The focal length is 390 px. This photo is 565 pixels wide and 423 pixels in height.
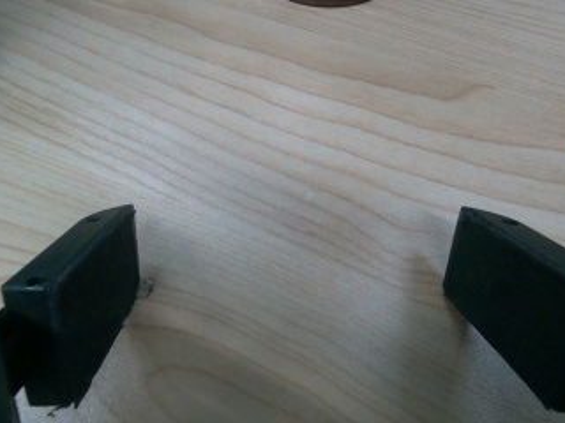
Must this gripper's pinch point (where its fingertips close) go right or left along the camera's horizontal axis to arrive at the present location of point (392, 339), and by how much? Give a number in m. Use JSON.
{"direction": "right", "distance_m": 0.027}

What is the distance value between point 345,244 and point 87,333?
0.068 meters

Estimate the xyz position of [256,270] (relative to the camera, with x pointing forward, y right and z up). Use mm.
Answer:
(103, -7, -16)

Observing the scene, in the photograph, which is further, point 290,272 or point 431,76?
point 431,76

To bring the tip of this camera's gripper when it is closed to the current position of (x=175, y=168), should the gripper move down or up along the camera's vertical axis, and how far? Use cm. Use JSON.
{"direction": "up", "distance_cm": 2.0}

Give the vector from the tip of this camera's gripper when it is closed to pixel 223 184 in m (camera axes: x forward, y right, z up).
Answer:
(0.002, -0.018, 0.015)

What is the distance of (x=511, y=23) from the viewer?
0.509 feet

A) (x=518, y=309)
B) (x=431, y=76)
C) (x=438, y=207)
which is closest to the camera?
(x=518, y=309)

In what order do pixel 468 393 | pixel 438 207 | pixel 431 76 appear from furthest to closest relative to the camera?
pixel 431 76 > pixel 438 207 > pixel 468 393

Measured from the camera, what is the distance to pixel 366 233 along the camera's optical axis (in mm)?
110

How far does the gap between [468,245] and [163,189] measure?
0.082 meters

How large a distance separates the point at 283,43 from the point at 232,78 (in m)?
0.026

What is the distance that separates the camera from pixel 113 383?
8.8cm

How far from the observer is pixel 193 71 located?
13.6 centimetres

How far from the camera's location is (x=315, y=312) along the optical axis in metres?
0.099

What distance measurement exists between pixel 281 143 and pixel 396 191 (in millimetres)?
38

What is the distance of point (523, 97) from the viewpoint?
5.41 inches

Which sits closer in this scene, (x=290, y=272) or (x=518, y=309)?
(x=518, y=309)

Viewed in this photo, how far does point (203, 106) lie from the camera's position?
5.05 inches

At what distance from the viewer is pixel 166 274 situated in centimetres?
10.1

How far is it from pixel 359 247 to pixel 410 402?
3.9 cm

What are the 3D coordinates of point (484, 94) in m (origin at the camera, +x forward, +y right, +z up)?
(0.137, 0.069, 0.040)

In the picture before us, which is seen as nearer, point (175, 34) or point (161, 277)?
point (161, 277)

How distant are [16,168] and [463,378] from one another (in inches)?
5.43

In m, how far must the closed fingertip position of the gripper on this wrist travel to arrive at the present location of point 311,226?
0.009

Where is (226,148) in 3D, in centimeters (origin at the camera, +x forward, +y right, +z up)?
(12.1, -1.8, 2.0)

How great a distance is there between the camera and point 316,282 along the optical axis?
10.3 centimetres
